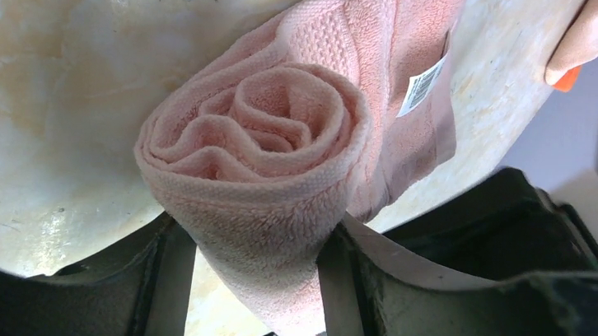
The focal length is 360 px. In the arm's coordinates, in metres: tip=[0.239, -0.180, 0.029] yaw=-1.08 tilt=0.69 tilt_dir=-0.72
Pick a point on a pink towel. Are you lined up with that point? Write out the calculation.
Pink towel: at (276, 147)
Going straight down, the gripper lands at: (222, 172)
Error right in the picture ≈ -0.012 m, after correcting for the viewing angle (in raw pixels, the point is right of the landing spot)
Error up in the picture ≈ 0.048 m
Picture right, in the arm's axes = (cos(yaw), sin(yaw)) = (cos(-1.08), sin(-1.08)) = (0.471, -0.882)
Picture up, in the arm's axes = (-sin(yaw), cos(yaw)) = (0.882, 0.471)
Move = error right · picture right + error up · picture up = -0.012 · (0.471, -0.882) + 0.048 · (0.882, 0.471) = (0.037, 0.033) m
New position = tip + move = (0.239, -0.180) + (0.037, 0.033) = (0.276, -0.147) m
Distance to move = √(0.037² + 0.033²) = 0.050 m
Lined up (within 0.02 m)? 0.050 ≥ 0.02, so no
